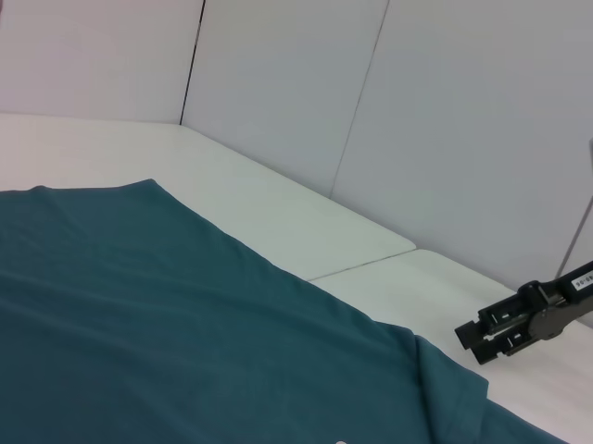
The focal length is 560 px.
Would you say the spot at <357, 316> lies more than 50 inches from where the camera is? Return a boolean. False
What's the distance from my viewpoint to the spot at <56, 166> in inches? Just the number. 29.6
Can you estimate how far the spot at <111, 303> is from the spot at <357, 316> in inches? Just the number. 9.3
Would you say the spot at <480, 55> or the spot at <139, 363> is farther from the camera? spot at <480, 55>
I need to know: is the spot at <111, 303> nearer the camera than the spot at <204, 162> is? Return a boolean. True
